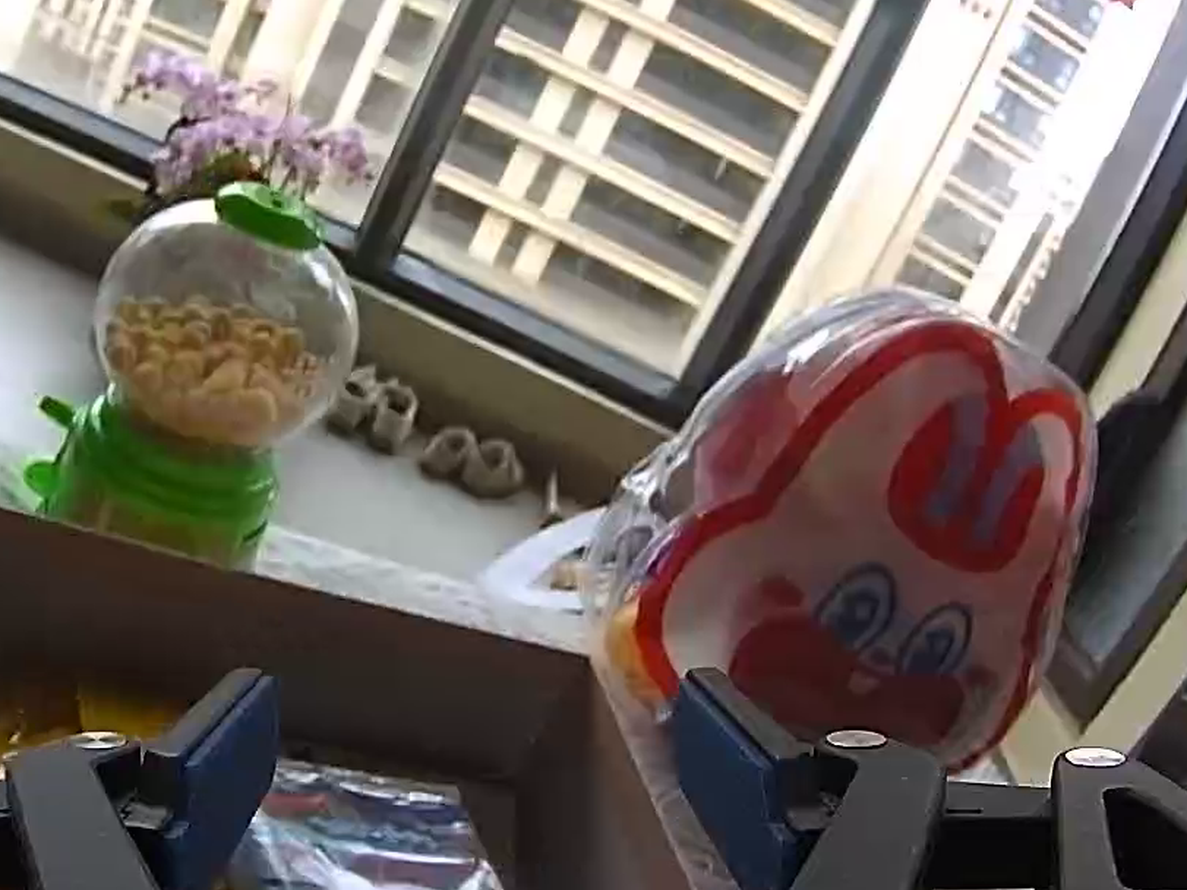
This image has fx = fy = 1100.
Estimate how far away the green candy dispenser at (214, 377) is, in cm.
34.8
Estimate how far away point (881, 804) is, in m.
0.086
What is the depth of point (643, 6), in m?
1.856
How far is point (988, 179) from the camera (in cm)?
191.3
